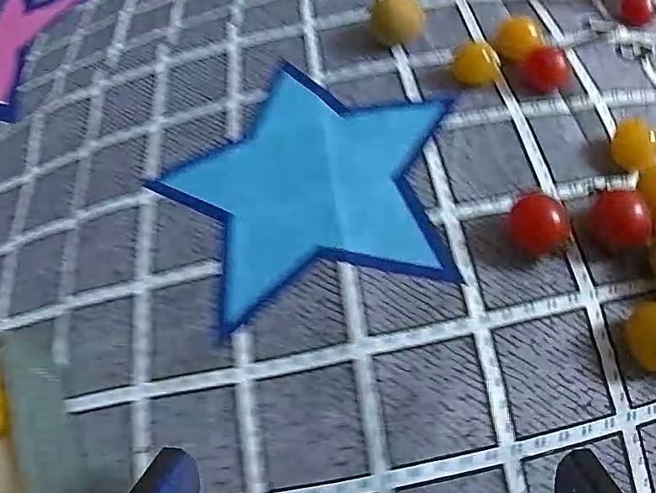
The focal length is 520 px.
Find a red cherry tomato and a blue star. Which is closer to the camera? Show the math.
Red cherry tomato: pixel (540, 222), depth: about 16.0 cm
Blue star: pixel (312, 184), depth: about 19.4 cm
Comparison: 16.0 < 19.4
Answer: red cherry tomato
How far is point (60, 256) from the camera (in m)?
0.196
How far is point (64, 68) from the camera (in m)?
0.255
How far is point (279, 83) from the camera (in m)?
0.219
